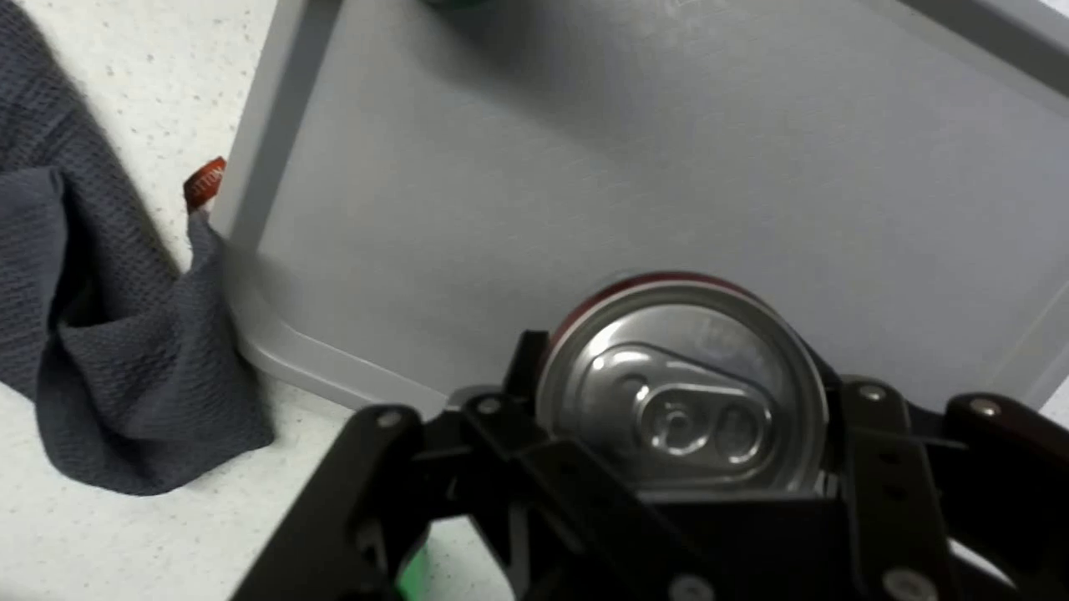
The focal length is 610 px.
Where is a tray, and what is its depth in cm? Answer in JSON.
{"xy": [503, 148], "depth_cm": 28.8}
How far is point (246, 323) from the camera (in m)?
0.304
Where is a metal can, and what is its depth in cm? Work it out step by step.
Location: (681, 386)
Edges: (539, 381), (820, 381)
Apparent size = 820 - 539 = 281 px
Real size ≈ 5.9 cm
Depth = focal length · real size / apparent size = 610 · 5.9 / 281 = 12.8 cm
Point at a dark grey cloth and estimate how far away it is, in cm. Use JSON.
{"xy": [131, 376], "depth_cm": 28.8}
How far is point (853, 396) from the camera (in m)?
0.127
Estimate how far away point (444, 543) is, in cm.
36.1
